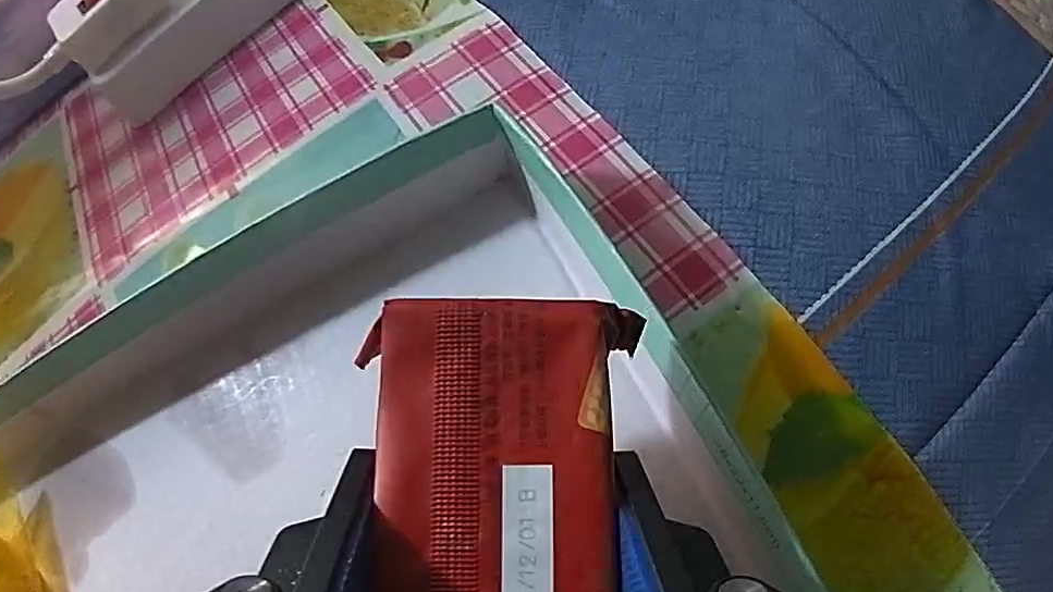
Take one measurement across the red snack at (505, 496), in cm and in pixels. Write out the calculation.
True size ≈ 3.7 cm
Edge pixels: (375, 491), (613, 501)
Size in pixels = √((613 - 375)² + (501 - 491)²) = 238 px
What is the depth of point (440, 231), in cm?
18.9
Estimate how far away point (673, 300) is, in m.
0.170
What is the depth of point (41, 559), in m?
0.169
